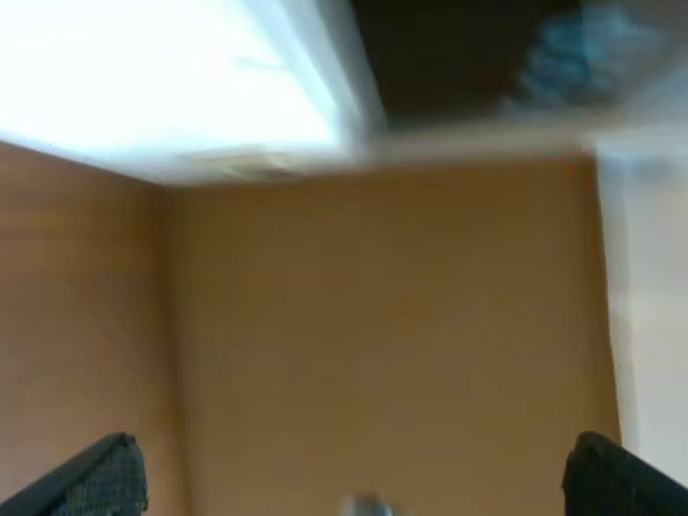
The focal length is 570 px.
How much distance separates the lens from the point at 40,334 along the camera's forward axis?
2.152ft

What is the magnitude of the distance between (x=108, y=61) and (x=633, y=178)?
1.049 m

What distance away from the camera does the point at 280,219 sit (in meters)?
1.074

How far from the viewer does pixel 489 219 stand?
1.035m

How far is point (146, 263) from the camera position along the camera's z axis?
3.012ft

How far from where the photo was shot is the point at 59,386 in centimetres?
68.4

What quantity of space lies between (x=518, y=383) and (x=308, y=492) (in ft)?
1.431

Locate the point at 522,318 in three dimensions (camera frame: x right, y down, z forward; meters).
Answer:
(0.325, 0.111, 1.019)

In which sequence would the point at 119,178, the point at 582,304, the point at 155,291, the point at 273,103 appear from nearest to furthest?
the point at 273,103 < the point at 119,178 < the point at 155,291 < the point at 582,304

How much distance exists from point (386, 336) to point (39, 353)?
58.0 cm

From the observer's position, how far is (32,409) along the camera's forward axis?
634 millimetres

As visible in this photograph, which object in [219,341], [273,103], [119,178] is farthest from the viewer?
[219,341]

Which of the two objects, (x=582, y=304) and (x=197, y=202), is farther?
(x=197, y=202)

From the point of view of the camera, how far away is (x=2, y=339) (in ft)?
1.964

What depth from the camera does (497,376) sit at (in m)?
1.018

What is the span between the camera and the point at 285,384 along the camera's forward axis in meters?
1.057

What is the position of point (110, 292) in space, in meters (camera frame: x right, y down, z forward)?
(-0.331, 0.049, 0.809)

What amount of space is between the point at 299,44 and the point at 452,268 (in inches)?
25.30

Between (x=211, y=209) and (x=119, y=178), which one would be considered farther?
(x=211, y=209)

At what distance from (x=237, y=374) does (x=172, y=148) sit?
1.559ft

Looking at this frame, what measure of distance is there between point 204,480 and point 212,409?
0.135 metres

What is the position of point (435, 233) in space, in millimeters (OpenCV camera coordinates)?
(170, -45, 1044)

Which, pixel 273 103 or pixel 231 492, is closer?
pixel 273 103
